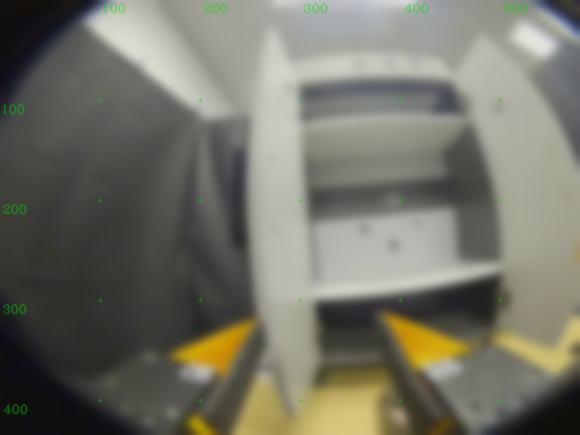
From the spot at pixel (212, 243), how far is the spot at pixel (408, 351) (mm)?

My estimate is 1312 millimeters.

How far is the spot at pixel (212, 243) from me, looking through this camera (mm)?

The depth is 1284 millimeters.

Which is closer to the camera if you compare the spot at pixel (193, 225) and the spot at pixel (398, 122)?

The spot at pixel (398, 122) is nearer.

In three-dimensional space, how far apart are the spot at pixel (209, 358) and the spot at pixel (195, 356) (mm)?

That's roughly 8 millimeters.

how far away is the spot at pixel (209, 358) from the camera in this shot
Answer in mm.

93 millimeters.

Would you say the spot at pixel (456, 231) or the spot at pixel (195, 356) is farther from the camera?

I'd go with the spot at pixel (456, 231).

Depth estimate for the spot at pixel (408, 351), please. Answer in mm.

Approximately 88 millimeters.

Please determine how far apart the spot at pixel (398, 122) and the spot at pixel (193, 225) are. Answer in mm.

My estimate is 1251 millimeters.

